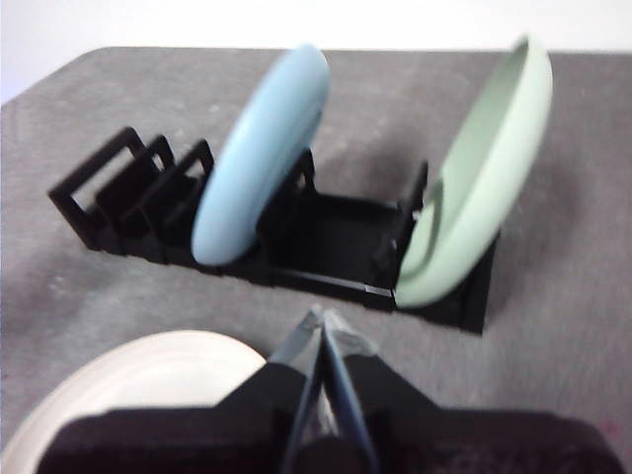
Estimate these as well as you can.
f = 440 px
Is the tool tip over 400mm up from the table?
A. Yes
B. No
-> B. No
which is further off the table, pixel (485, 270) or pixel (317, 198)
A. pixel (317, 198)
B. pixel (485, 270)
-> B. pixel (485, 270)
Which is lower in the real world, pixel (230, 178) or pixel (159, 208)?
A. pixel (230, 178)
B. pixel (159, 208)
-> B. pixel (159, 208)
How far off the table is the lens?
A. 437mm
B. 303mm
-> B. 303mm
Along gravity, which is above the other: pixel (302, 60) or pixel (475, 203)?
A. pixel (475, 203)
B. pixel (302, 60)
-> B. pixel (302, 60)
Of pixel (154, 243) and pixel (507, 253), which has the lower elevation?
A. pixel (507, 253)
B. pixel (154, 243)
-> A. pixel (507, 253)
